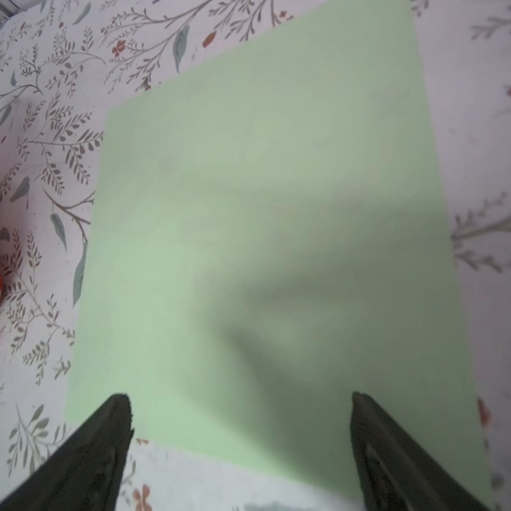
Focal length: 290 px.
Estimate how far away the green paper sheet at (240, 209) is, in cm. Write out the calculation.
Actual size ≈ 19.7 cm
Endpoints: (216, 57), (282, 476)
Size in pixels = √((282 − 216)² + (476 − 57)²) = 424 px
Depth = focal length × actual size / size in pixels = 290 × 19.7 / 424 = 13.5 cm
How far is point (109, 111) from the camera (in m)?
0.213
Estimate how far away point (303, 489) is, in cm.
10.1
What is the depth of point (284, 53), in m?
0.147
